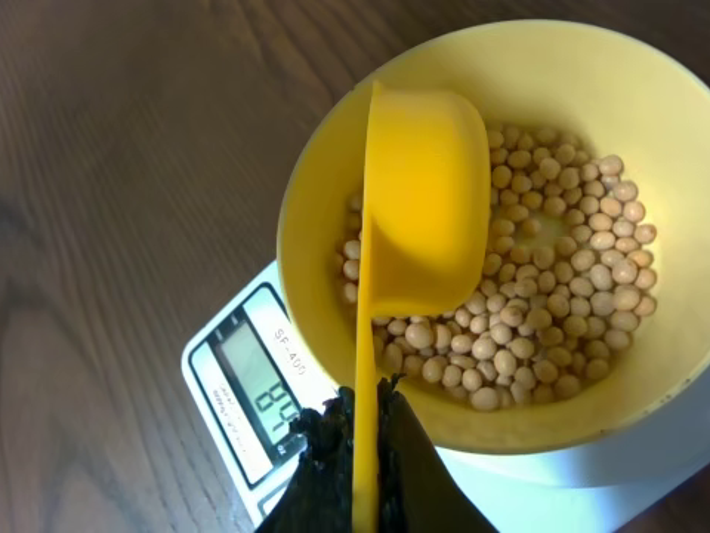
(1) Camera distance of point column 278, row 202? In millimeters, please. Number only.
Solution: 251
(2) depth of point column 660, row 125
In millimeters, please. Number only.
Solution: 133
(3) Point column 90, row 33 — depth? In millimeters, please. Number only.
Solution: 357
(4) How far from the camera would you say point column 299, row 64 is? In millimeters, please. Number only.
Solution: 276
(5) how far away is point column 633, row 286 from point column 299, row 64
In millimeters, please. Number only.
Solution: 216
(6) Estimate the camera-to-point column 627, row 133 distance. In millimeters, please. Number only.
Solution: 143
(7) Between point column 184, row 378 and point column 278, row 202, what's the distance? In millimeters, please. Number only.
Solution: 101
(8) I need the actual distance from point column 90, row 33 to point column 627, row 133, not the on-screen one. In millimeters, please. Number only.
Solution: 378
